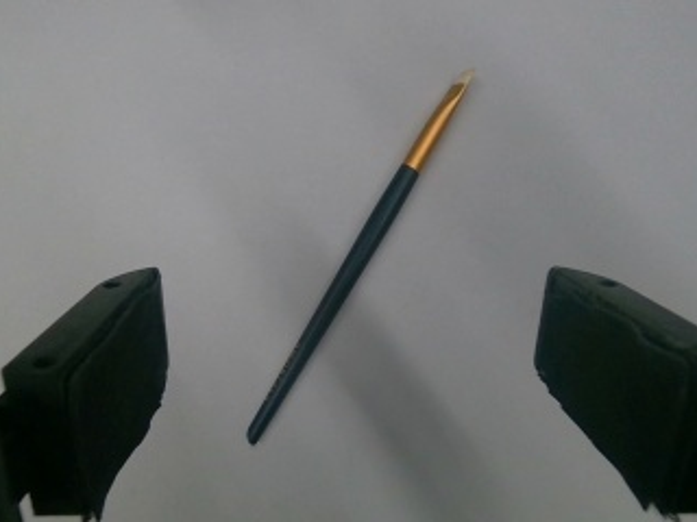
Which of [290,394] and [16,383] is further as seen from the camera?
[290,394]

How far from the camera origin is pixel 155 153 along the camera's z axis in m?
0.174

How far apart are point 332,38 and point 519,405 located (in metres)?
0.150

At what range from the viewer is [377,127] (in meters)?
0.176

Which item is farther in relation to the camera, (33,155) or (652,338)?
(33,155)

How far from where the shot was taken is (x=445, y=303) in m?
0.170

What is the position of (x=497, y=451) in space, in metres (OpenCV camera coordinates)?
(0.050, 0.065, 0.166)

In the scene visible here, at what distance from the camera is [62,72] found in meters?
0.177

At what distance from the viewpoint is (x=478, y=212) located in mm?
174

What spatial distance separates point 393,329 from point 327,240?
3.9 centimetres

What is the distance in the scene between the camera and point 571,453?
0.166 metres

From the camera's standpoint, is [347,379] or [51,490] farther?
[347,379]

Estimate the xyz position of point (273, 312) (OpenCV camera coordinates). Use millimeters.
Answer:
(-27, 18, 169)

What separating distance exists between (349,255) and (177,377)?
76mm

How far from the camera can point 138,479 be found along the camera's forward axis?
16.3 centimetres

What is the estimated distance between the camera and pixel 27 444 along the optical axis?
0.196 feet

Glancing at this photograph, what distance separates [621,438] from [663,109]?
14.5 cm

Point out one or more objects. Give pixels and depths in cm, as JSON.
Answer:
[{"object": "brush", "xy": [353, 255], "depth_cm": 16.9}]
